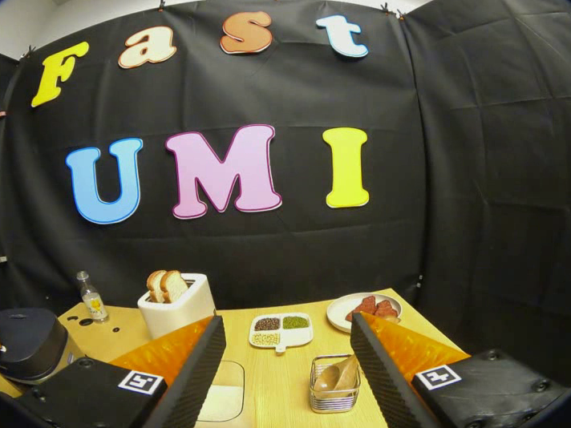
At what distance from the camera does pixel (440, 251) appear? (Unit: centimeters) 91.2 centimeters
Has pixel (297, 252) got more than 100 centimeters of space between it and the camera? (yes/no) No
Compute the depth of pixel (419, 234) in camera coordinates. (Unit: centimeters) 97.7 centimeters
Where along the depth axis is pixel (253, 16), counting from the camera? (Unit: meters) 0.773 meters
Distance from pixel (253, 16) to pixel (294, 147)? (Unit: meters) 0.717 meters
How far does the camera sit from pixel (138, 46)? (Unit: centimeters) 68.5 centimeters
